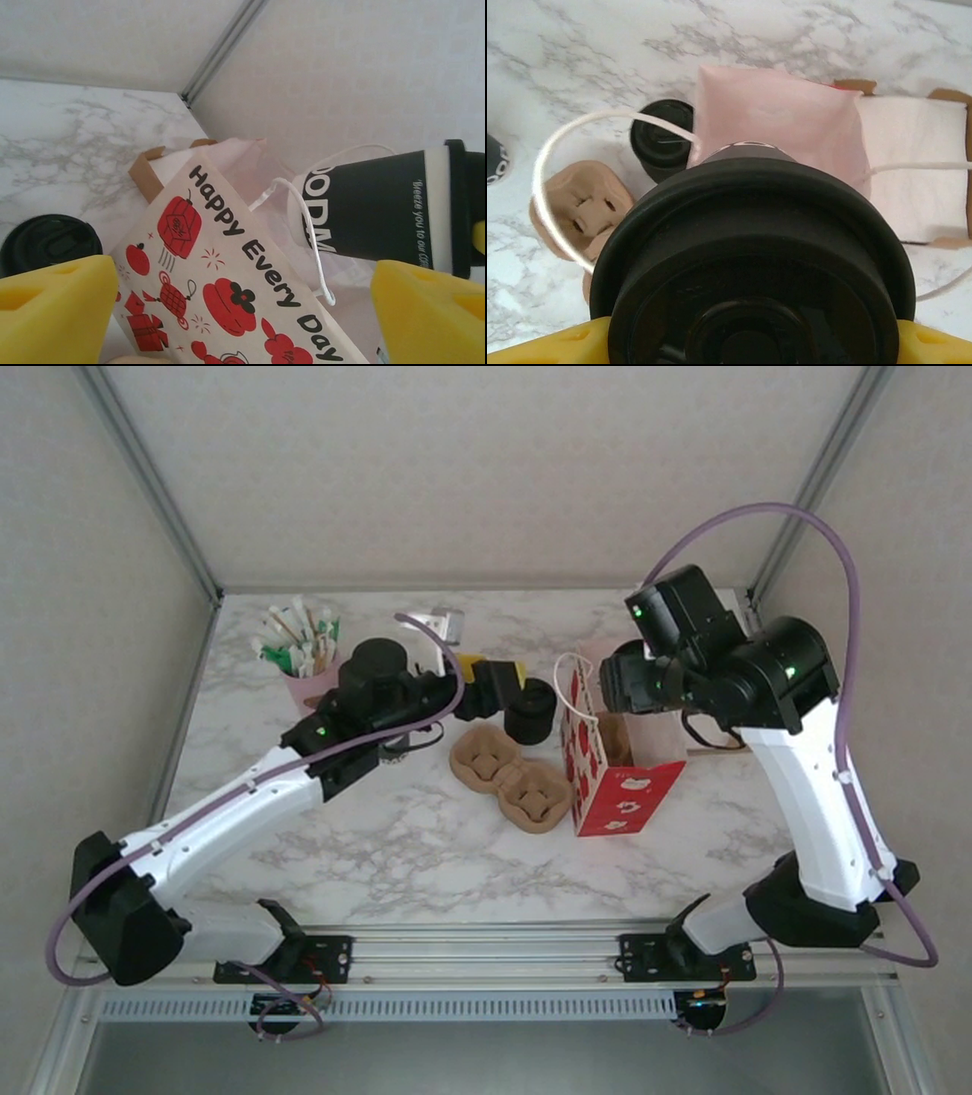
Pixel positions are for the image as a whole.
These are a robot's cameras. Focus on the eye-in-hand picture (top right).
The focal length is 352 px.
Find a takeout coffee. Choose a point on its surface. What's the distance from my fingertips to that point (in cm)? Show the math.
Where the fingertips would meet: pixel (752, 339), depth ≈ 9.3 cm
Takeout coffee: pixel (750, 290), depth ≈ 7.4 cm
Ahead = object depth - fingertip depth = 7.4 - 9.3 = -1.9 cm
Right of the fingertips ≈ 0.0 cm
Down from the fingertips ≈ -1.8 cm
Distance = √(ahead² + right² + down²) = √((-1.9)² + 0.0² + (-1.8)²) = 2.6 cm
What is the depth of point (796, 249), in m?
0.070
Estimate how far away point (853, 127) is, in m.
0.241
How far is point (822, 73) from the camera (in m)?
0.534
